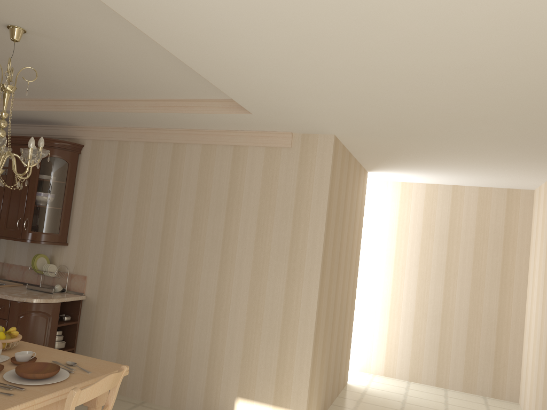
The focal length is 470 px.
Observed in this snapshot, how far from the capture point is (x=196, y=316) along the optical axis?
418cm

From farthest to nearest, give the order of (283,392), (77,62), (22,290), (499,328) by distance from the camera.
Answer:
(499,328) > (22,290) > (283,392) > (77,62)

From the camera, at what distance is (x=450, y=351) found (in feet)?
19.0

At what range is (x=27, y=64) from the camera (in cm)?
329

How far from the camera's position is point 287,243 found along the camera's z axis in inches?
156

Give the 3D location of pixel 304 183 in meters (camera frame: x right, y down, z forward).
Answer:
(0.26, -0.18, 3.98)

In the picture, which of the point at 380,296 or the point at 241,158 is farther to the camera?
the point at 380,296

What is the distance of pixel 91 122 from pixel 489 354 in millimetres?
5135

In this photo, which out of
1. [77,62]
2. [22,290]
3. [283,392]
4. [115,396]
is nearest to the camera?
[115,396]

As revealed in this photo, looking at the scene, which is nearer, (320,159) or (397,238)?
(320,159)

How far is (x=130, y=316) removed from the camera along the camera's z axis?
4414 millimetres

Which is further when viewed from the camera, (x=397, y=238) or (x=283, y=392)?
(x=397, y=238)

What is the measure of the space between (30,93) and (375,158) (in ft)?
10.6

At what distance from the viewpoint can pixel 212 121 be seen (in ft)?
13.0

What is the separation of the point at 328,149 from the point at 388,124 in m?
0.63

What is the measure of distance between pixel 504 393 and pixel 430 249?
73.1 inches

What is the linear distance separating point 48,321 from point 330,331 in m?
2.54

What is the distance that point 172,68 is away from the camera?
9.98 feet

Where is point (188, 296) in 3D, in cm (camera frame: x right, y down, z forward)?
(-76, 81, 423)

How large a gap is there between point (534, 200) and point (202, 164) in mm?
3935

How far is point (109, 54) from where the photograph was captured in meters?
2.91

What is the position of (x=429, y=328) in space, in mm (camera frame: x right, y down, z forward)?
(1935, 1536, 5886)

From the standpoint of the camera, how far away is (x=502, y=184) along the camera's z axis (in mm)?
5507
